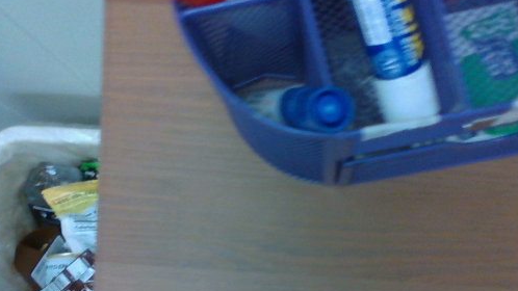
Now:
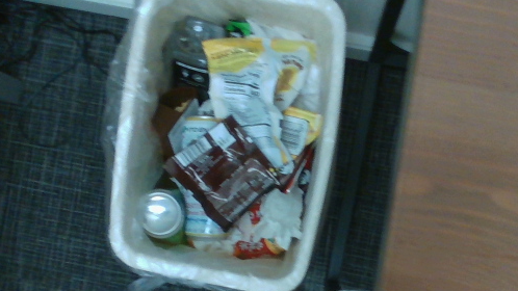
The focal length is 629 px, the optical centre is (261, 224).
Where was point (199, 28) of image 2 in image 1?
[53, 172]
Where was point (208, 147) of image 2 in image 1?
[66, 282]
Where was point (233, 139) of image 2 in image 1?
[92, 271]
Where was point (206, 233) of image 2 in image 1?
out of view
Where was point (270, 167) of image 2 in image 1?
out of view
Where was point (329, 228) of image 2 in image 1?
out of view
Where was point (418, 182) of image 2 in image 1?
out of view
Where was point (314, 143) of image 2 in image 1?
hidden
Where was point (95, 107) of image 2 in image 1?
out of view
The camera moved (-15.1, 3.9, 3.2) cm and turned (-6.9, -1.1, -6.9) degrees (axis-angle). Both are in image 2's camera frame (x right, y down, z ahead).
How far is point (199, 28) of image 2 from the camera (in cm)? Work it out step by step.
Match in image 1: (53, 172)
Lens distortion: small
With the camera's turn undone = (53, 172) rotated by (6.9, 1.1, 6.9) degrees = (75, 71)
Disparity in x = 75 - 199 = -124 px
Pixels from centre = 75 - 261 = -186 px
Depth = (focal length * move right - pixels from centre * move ahead) / disparity = (629 * (-15.1) - (-186) * 3.2) / (-124) = (-9497.9 - (-595.2)) / (-124) = -8902.7 / (-124) = 71.8 cm
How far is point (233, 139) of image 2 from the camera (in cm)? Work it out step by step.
Match in image 1: (92, 271)
Lens distortion: small
With the camera's turn undone = (92, 271) rotated by (6.9, 1.1, 6.9) degrees = (105, 175)
Disparity in x = 105 - 233 = -128 px
Pixels from centre = 105 - 261 = -156 px
Depth = (focal length * move right - pixels from centre * move ahead) / disparity = (629 * (-15.1) - (-156) * 3.2) / (-128) = (-9497.9 - (-499.2)) / (-128) = -8998.7 / (-128) = 70.3 cm
